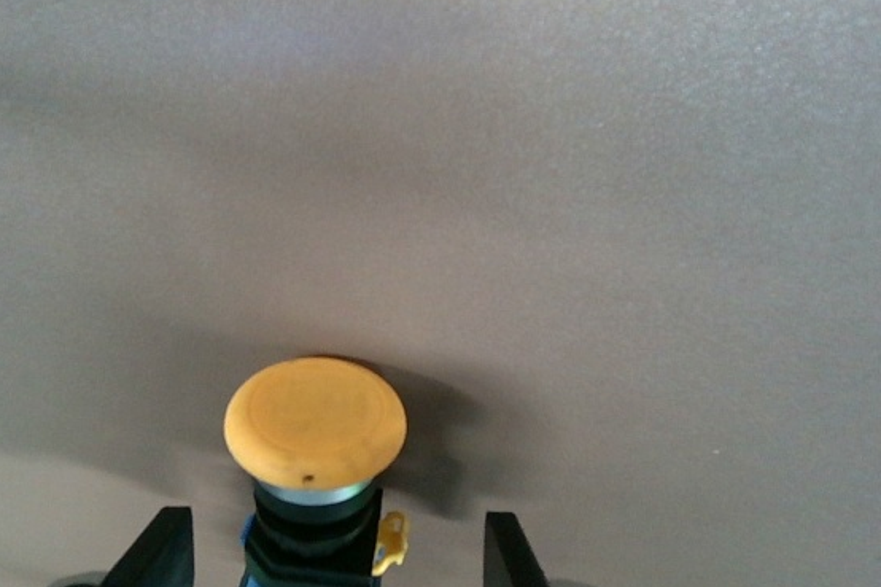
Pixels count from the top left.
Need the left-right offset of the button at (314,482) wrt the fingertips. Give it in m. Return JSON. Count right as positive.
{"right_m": -0.002}
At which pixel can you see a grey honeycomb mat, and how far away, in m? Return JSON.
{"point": null, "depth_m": null}
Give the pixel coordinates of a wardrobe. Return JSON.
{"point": null}
